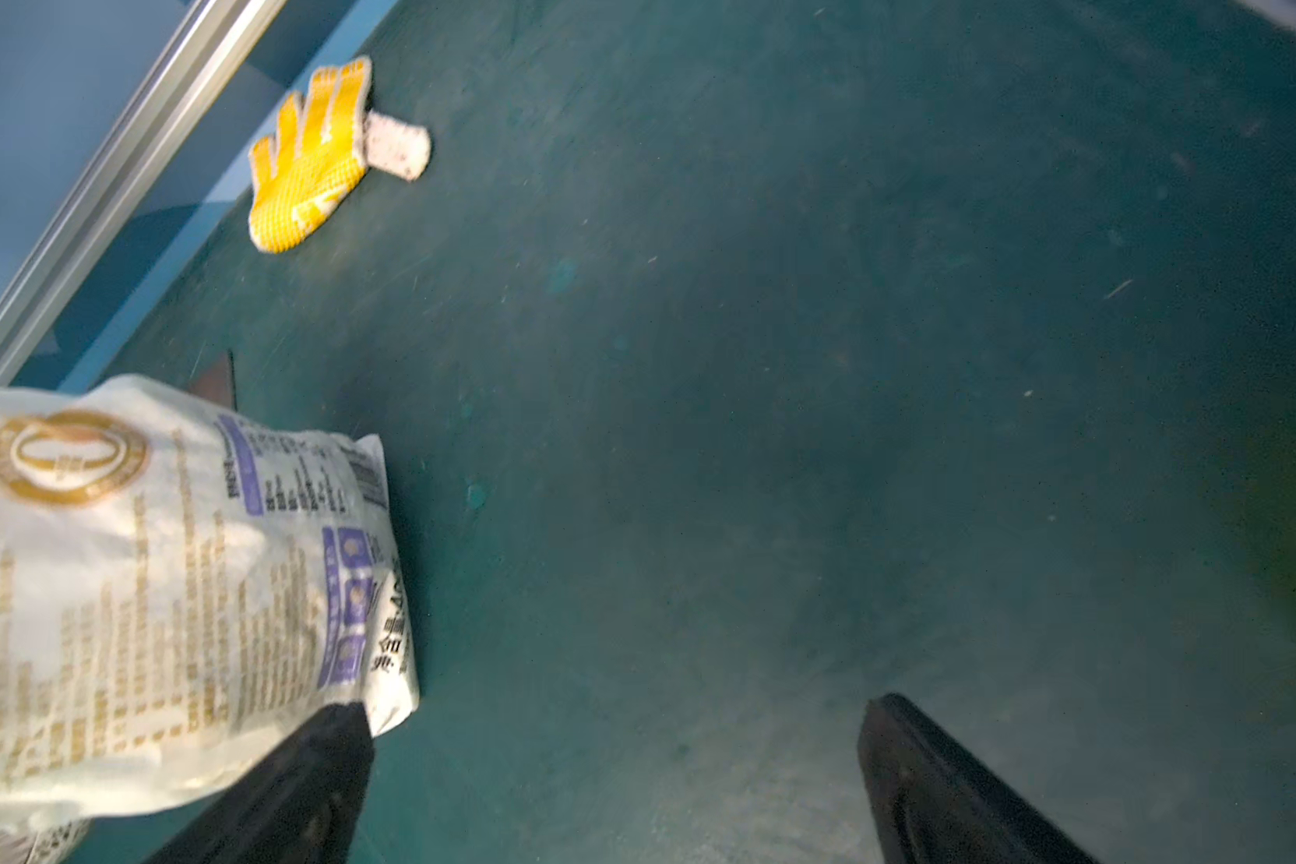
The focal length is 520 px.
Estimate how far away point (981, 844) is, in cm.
6.8
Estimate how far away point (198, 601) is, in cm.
19.6
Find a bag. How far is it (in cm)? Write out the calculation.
Pixel: (128, 589)
Edge pixels: (134, 377), (134, 813)
Span in pixels = 813 - 377 = 436 px
Real span: about 15.4 cm
Depth = focal length * real span / span in pixels = 520 * 15.4 / 436 = 18.4 cm
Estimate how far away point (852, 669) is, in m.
0.186
